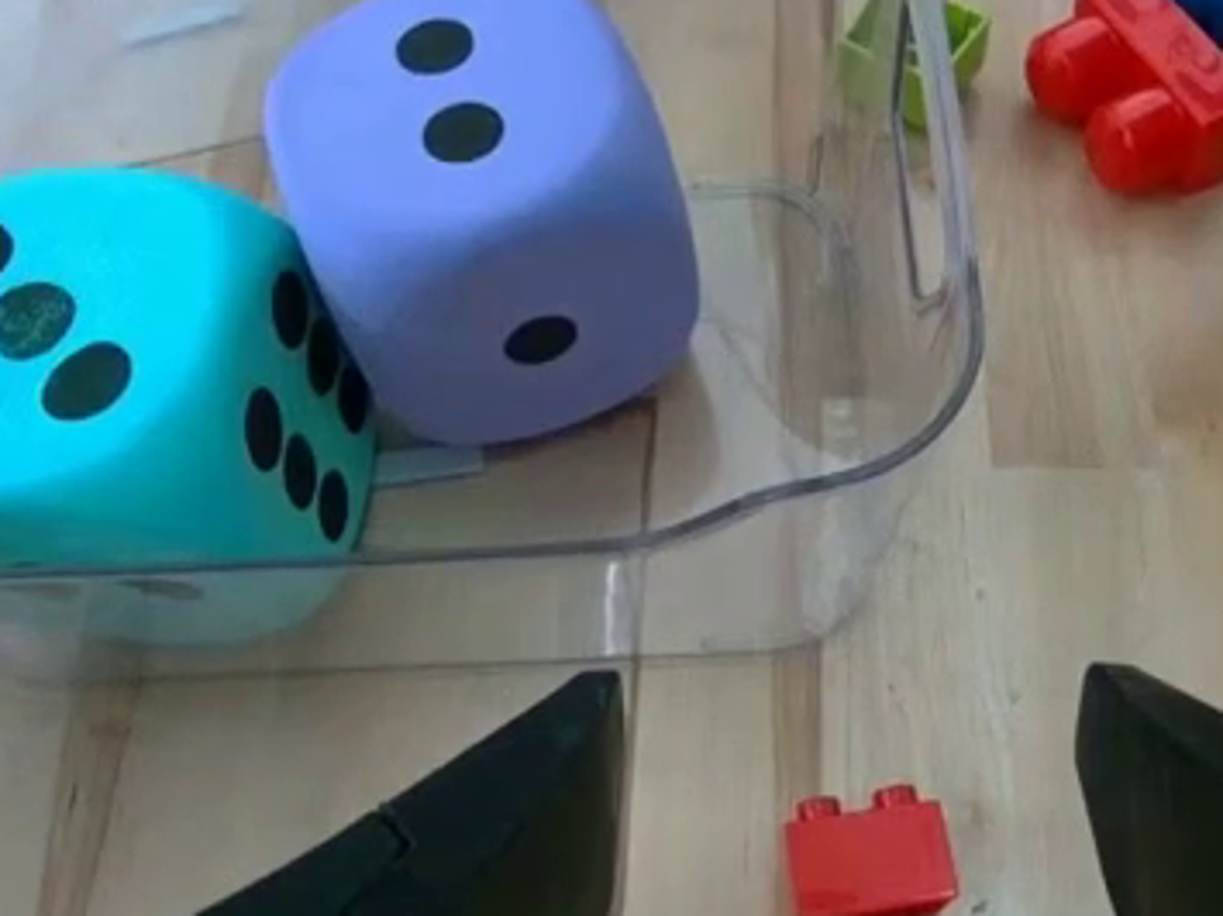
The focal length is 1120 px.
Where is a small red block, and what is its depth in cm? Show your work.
Pixel: (869, 862)
Opposite edges: (791, 869), (947, 844)
Apparent span = √((947 − 791)² + (869 − 844)²) = 158 px
Physical span ≈ 3.1 cm
Distance from the camera = focal length × physical span / apparent span = 1120 × 3.1 / 158 = 22.0 cm
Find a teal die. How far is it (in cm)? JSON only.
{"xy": [77, 404], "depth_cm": 20.6}
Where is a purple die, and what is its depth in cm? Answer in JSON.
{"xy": [480, 204], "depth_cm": 22.4}
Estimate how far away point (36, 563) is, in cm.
21.4
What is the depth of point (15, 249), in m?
0.220
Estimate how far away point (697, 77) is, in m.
0.351
